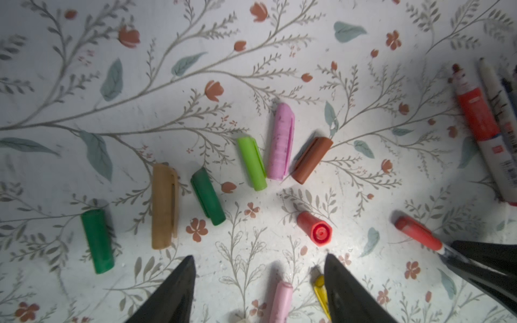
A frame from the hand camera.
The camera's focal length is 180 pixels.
### Work out how long the red pen cap located at (316, 228) is. Round it.
3 centimetres.

### How far back from the lens is the long pink cap located at (284, 118)? Round it.
14 centimetres.

### How far into the scene is the red pen cap located at (316, 228), counting from the camera? Round it.
13 centimetres.

### In the actual world, the brown cap located at (318, 148) is how far from the red pen cap located at (316, 228)? Round it.
6 centimetres.

